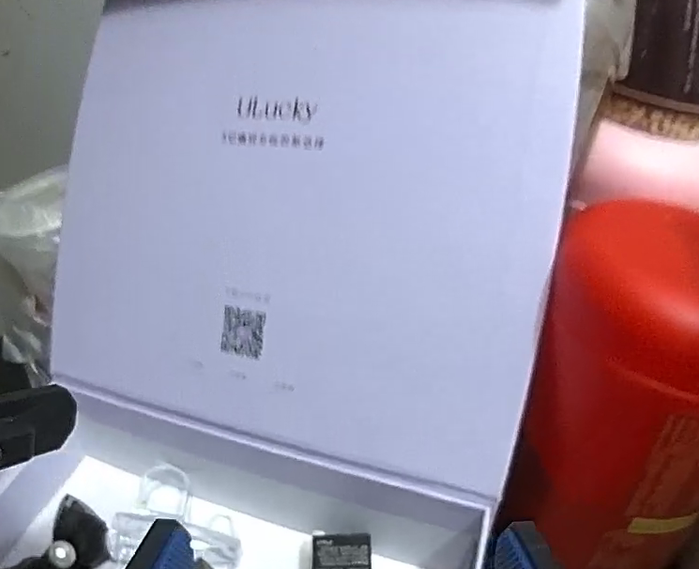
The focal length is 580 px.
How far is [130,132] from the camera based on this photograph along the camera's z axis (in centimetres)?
24.6

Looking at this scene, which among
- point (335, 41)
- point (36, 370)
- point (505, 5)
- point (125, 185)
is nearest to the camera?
point (505, 5)

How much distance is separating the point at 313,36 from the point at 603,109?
0.426 ft

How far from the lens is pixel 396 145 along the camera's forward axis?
0.21 m

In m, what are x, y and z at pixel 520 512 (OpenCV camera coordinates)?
(0.074, 0.095, 0.225)

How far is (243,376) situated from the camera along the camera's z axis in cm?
23.0

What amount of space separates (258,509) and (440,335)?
0.408 feet

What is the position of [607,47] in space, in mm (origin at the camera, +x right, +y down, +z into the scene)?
(101, -98, 201)

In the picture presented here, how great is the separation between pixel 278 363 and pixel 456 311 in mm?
73

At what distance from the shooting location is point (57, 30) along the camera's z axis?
456 mm

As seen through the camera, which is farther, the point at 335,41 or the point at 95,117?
the point at 95,117

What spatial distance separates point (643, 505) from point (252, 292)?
17.0cm

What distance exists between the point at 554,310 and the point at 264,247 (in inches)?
4.41

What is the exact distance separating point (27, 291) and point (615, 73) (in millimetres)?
308

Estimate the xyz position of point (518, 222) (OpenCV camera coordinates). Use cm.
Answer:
(5.8, -2.2, 19.5)

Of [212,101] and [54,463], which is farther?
[54,463]

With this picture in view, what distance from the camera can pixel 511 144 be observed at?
195mm

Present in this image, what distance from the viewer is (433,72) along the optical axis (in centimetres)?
20.3

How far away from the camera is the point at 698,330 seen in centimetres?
14.8

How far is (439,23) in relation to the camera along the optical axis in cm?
20.2

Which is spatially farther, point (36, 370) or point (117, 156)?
point (36, 370)

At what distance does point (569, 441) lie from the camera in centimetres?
19.0

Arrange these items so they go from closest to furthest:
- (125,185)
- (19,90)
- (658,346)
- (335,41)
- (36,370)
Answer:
1. (658,346)
2. (335,41)
3. (125,185)
4. (36,370)
5. (19,90)
